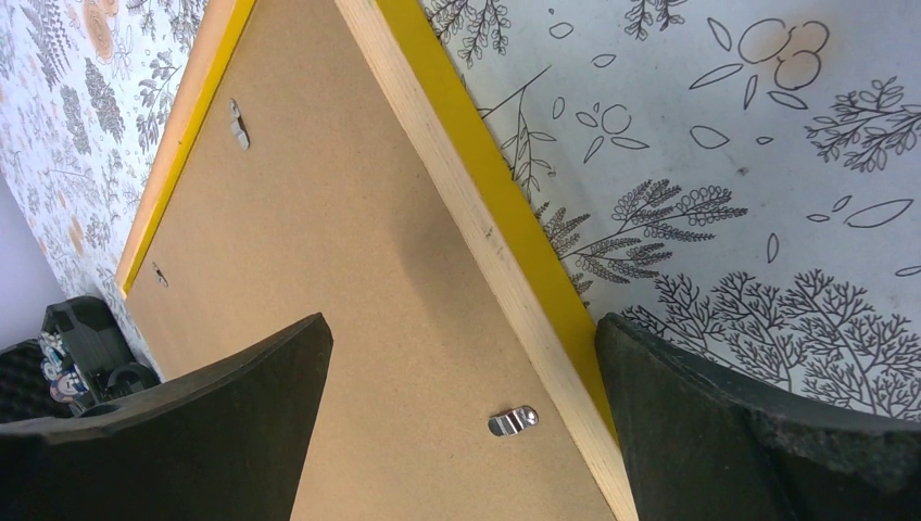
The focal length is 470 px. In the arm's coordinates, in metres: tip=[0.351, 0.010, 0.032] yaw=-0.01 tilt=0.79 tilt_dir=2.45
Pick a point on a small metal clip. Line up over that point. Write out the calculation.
Small metal clip: pixel (506, 423)
Going straight down, the gripper lands at: (493, 303)
Error right in the image ≈ 0.007 m
Error up in the image ≈ -0.047 m
Image right, in the arm's axes = (cos(yaw), sin(yaw)) = (cos(-0.01), sin(-0.01)) = (1.000, -0.010)
Image up, in the arm's axes = (-sin(yaw), cos(yaw)) = (0.010, 1.000)
Move = error right * image right + error up * image up = 0.007 * (1.000, -0.010) + (-0.047) * (0.010, 1.000) = (0.007, -0.047) m
Target = tip + move = (0.351, 0.010) + (0.007, -0.047) = (0.358, -0.037) m
Length of the move = sqrt(0.007^2 + (-0.047)^2) = 0.048 m
Lined up already (within 0.02 m)? 0.048 >= 0.02, so no
